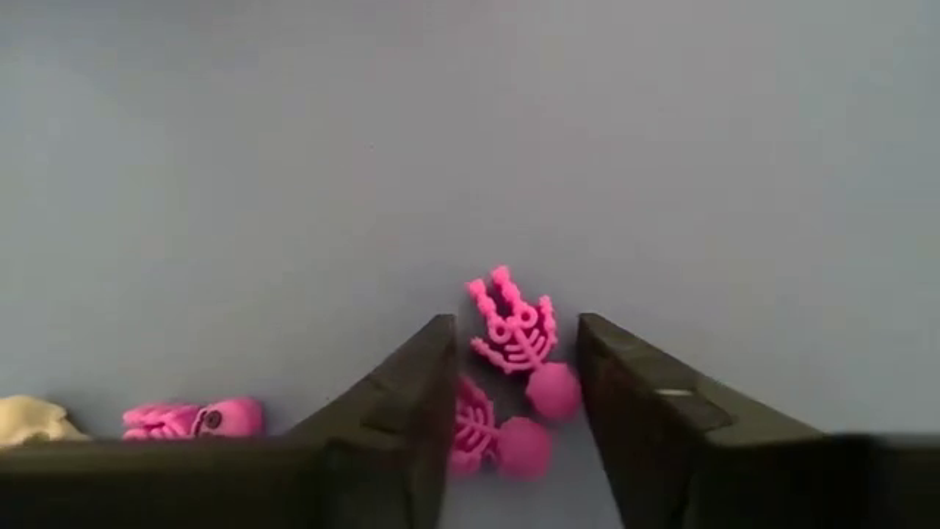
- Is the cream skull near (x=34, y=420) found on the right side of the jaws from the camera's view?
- No
